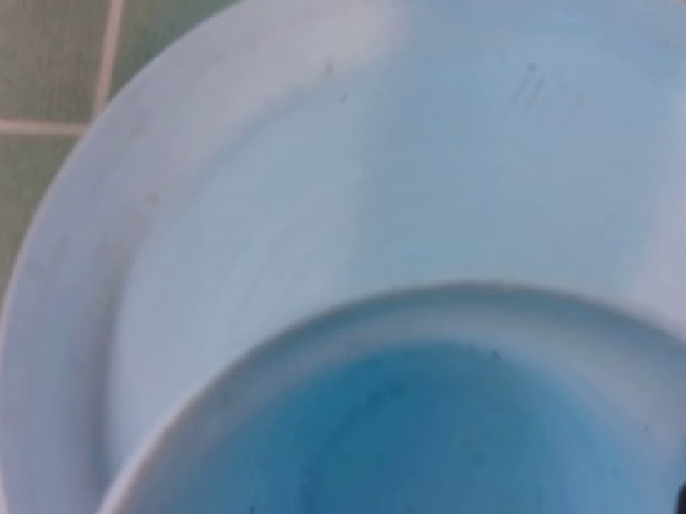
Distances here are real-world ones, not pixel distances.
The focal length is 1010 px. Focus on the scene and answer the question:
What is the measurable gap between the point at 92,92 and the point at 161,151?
26mm

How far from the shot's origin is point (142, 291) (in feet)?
0.662

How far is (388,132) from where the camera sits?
21.2cm

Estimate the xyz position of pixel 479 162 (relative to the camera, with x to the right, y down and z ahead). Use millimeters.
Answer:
(29, -20, 211)

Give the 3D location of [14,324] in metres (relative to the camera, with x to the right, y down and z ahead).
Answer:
(-0.062, 0.013, 0.190)

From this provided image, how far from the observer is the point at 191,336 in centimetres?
20.0

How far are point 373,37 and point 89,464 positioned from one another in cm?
10.2

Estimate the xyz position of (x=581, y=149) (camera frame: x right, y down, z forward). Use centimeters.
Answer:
(5.0, -2.3, 21.1)

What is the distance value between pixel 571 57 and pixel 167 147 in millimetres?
86

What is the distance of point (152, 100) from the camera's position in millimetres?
205

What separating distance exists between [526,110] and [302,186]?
0.049 metres

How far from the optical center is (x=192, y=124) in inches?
8.19

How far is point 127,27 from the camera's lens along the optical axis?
225 millimetres

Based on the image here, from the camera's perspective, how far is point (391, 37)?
211 mm

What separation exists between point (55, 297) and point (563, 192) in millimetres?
104

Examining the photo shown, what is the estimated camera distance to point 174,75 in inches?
8.11

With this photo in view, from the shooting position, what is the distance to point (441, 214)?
0.683 ft

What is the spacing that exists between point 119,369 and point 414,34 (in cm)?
9.1
